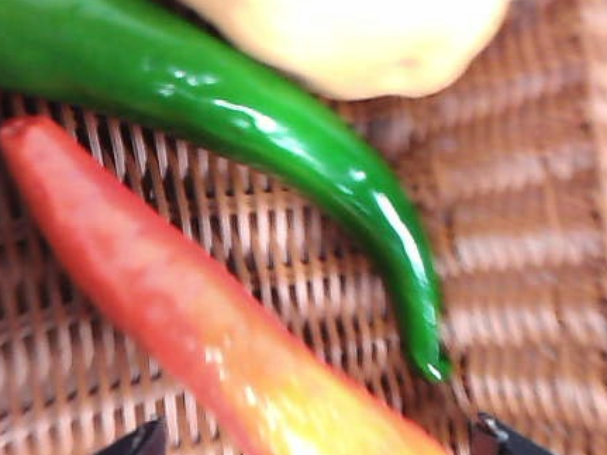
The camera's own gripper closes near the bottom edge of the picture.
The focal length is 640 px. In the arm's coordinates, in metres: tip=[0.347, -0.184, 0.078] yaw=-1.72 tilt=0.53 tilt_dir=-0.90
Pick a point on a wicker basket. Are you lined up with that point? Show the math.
Wicker basket: pixel (535, 264)
Going straight down, the gripper lands at: (292, 425)
Error right in the picture ≈ 0.070 m
Error up in the picture ≈ 0.039 m
Picture right, in the arm's axes = (cos(yaw), sin(yaw)) = (cos(-1.72), sin(-1.72)) = (-0.149, -0.989)
Picture up, in the arm's axes = (-sin(yaw), cos(yaw)) = (0.989, -0.149)
Move = error right × picture right + error up × picture up = 0.070 × (-0.149, -0.989) + 0.039 × (0.989, -0.149) = (0.028, -0.075) m
New position = tip + move = (0.347, -0.184) + (0.028, -0.075) = (0.375, -0.259) m
Distance to move = √(0.028² + (-0.075)²) = 0.080 m
Lined up (within 0.02 m)? 0.080 ≥ 0.02, so no
